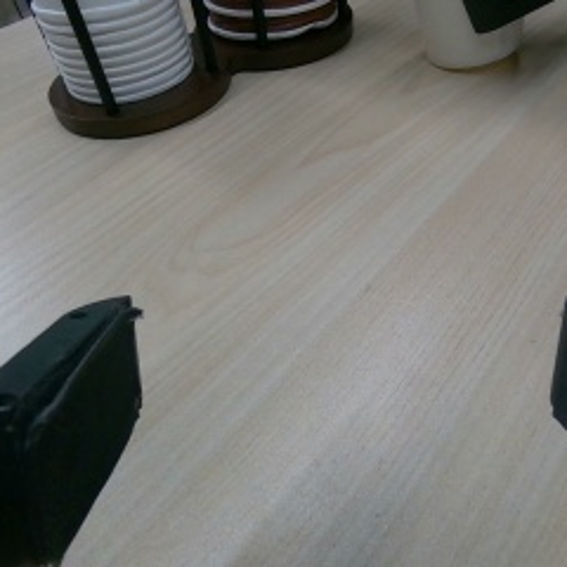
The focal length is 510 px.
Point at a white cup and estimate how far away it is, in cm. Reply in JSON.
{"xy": [461, 48], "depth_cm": 28.1}
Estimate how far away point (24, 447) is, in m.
0.061
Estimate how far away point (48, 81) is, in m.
0.336
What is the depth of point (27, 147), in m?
0.279
